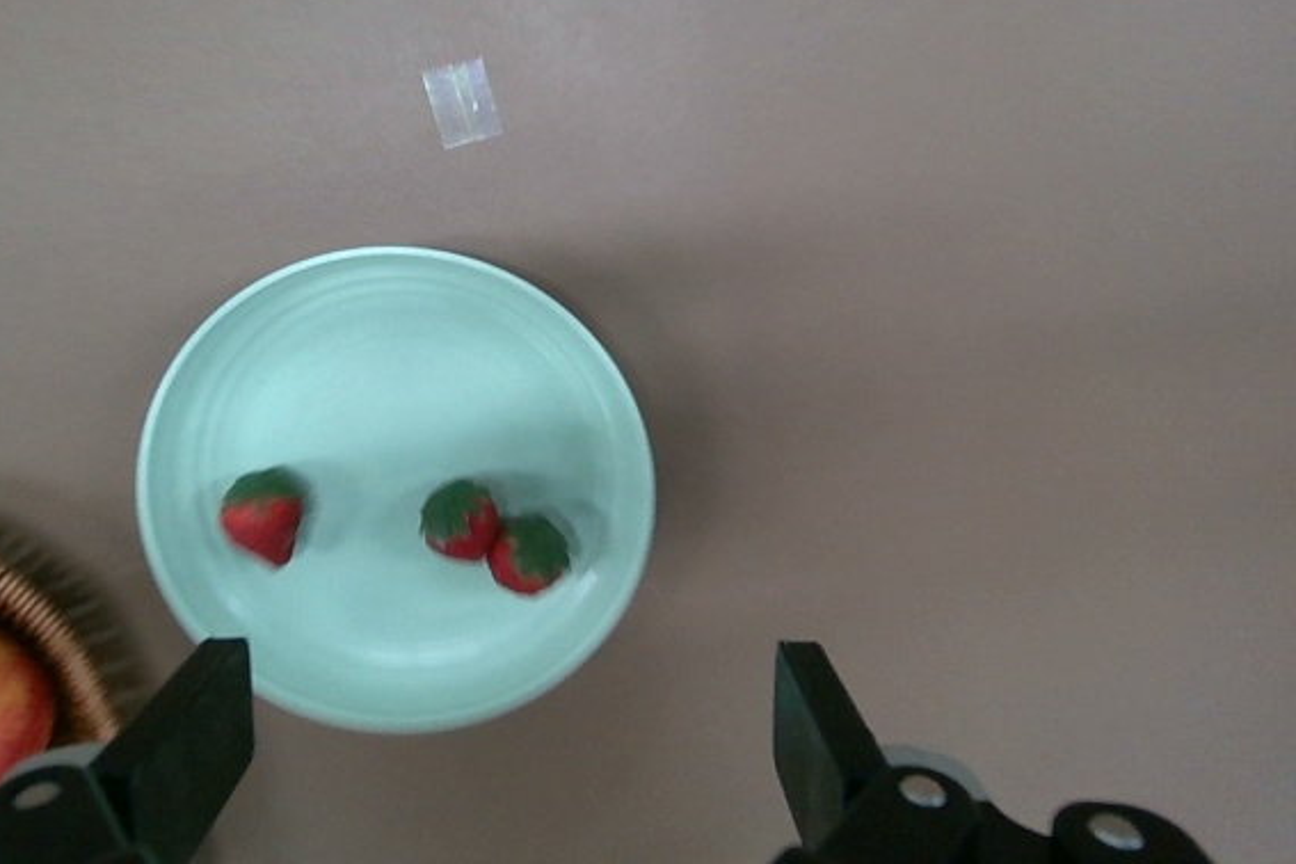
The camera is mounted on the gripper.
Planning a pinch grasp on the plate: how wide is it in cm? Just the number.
20.0
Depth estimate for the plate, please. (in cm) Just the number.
35.5
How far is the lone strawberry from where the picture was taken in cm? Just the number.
33.8
